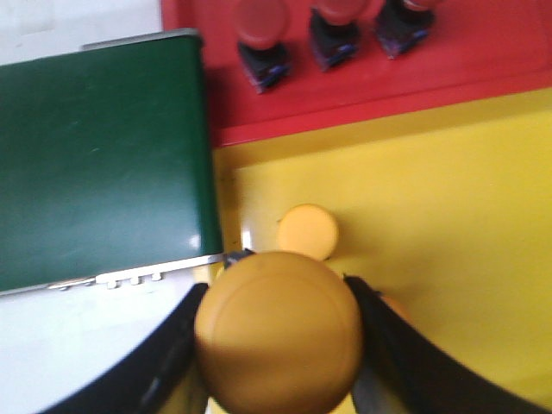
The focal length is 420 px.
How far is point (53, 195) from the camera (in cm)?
28.4
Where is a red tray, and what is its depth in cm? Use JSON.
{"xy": [487, 47], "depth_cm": 35.8}
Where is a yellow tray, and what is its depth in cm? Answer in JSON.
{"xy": [437, 194], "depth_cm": 34.1}
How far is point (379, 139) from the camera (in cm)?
34.4
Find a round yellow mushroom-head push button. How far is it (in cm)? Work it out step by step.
Location: (279, 331)
Opposite edges: (196, 332), (360, 332)
Size in pixels = 360 − 196 = 164 px
Actual size ≈ 3.5 cm
Distance from the camera = focal length × actual size ÷ size in pixels = 420 × 3.5 ÷ 164 = 9.0 cm
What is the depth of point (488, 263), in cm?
33.3
